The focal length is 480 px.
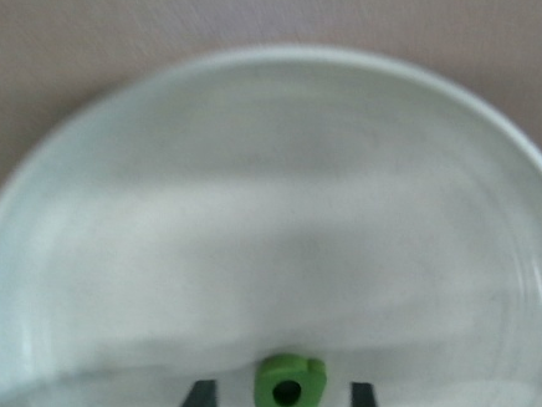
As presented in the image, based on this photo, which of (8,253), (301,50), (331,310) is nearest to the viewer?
(301,50)

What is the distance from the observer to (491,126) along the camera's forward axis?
4.99 inches

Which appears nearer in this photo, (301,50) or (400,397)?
(301,50)

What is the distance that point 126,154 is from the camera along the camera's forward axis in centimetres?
14.5

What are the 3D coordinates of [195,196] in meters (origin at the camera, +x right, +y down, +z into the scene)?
(-0.023, -0.002, 0.154)

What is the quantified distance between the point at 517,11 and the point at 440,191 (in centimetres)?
5.8

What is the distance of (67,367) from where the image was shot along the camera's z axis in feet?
0.545

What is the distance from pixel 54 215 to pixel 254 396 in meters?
0.093

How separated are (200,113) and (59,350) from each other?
93mm

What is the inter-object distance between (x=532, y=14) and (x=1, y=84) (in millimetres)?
159

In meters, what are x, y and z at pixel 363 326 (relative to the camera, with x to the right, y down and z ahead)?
(0.033, 0.044, 0.167)

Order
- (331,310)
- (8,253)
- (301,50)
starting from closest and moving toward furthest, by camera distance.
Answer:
(301,50) < (8,253) < (331,310)

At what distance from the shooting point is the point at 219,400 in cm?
17.5

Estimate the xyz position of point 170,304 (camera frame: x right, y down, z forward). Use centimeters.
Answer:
(-3.4, 3.4, 16.5)

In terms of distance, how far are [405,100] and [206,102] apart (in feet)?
0.182

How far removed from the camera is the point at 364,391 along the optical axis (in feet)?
0.469

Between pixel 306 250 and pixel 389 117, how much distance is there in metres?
0.051

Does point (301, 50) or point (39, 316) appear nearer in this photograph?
point (301, 50)

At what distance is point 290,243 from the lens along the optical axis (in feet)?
0.521

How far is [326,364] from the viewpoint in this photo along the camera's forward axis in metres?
0.171

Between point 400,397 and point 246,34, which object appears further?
point 400,397

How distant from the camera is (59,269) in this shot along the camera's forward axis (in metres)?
0.156

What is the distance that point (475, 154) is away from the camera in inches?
5.54
